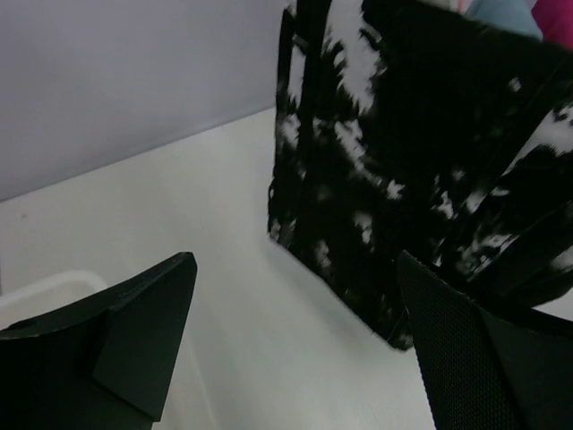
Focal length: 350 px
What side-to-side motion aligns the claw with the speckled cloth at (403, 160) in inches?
Right 3 inches

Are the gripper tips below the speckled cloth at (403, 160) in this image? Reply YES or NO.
YES

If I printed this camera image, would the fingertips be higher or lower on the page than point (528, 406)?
Higher

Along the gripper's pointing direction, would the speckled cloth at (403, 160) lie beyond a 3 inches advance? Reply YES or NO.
YES

